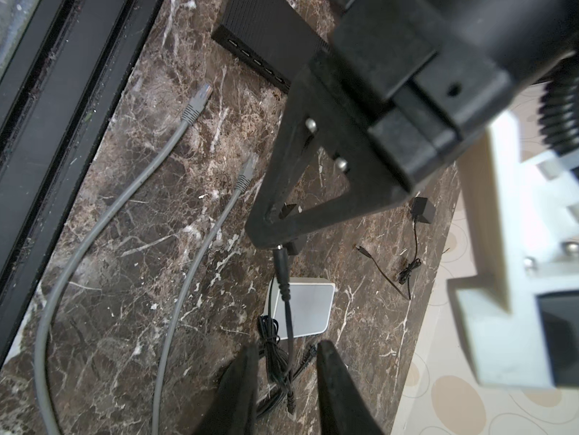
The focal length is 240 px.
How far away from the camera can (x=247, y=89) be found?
0.265 meters

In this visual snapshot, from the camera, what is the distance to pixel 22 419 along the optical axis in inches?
7.50

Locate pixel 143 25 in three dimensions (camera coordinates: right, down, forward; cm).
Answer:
(-12.4, -15.1, 20.3)

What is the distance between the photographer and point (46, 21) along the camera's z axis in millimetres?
169

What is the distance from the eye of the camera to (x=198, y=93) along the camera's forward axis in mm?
229

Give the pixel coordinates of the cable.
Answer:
(290, 323)

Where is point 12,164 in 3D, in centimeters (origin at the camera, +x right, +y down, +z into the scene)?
(-19.5, -3.5, 16.9)

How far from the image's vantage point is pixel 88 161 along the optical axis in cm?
19.4

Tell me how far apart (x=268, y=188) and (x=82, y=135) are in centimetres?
17.2

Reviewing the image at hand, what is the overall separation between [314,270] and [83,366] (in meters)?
0.267

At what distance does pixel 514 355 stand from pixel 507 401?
63.8cm

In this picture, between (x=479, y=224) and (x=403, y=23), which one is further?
(x=479, y=224)

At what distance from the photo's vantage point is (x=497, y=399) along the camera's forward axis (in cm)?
51.3

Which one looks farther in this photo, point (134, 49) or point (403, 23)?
point (134, 49)

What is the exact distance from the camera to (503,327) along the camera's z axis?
0.082 meters

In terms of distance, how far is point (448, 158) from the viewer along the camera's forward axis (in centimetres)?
6.6

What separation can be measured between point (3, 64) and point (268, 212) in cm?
20.4
